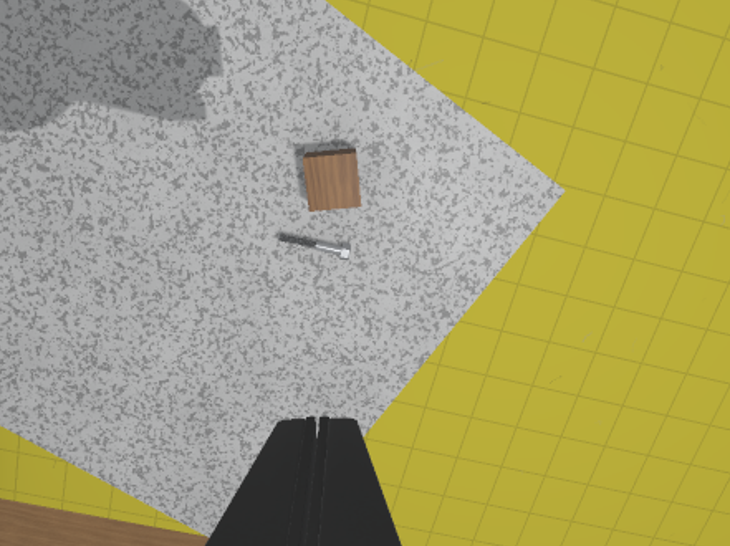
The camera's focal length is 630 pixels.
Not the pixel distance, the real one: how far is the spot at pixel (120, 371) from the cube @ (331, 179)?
20.0 cm.
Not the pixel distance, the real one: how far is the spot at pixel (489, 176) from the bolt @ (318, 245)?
11.4 cm.
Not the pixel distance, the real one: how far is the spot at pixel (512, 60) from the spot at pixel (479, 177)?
6.9 cm.
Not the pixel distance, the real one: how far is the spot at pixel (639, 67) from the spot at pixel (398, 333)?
21.7 cm.
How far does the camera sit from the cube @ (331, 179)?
35.8 cm.
